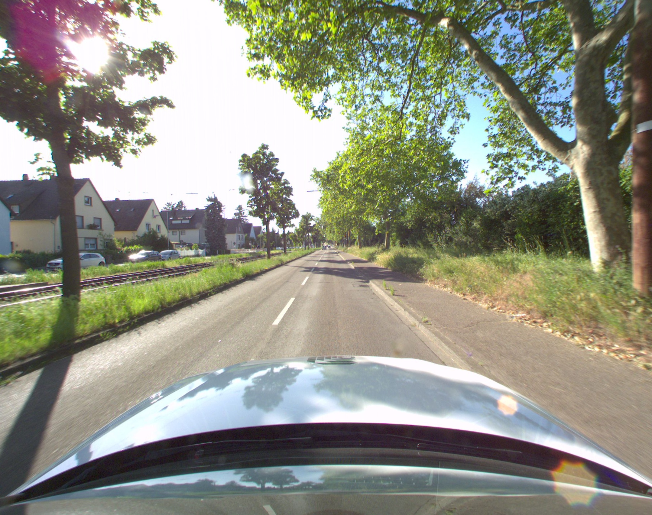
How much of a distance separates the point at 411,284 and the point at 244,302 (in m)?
5.51

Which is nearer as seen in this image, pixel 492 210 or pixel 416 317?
pixel 416 317

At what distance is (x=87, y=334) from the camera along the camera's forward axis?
494 centimetres

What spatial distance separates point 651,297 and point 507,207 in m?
16.0

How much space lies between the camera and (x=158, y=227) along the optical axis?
52.9 m

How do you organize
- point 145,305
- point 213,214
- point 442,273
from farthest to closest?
point 213,214 > point 442,273 > point 145,305

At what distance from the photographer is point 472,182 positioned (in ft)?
79.8

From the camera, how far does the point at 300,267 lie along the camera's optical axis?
67.0 feet

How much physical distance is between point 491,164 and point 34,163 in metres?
12.3

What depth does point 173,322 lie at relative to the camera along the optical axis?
6.09 m

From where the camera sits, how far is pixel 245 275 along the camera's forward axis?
46.0 ft

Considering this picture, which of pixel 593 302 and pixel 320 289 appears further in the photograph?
pixel 320 289

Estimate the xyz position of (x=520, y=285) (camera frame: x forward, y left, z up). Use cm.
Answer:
(580, -384, -55)

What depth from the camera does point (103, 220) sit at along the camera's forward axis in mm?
39673

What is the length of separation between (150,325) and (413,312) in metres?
5.37

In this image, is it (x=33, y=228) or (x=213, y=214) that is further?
(x=213, y=214)

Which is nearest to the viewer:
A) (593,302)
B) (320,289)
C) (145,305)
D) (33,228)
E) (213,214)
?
(593,302)

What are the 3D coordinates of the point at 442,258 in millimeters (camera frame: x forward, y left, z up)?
(11565, -4615, -41)

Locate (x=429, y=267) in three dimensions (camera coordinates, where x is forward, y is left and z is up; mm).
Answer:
(10391, -3675, -348)

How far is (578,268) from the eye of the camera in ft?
16.0

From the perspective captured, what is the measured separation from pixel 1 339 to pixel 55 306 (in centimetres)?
180

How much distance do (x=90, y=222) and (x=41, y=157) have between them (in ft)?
132

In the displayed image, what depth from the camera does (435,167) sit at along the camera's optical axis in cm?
891
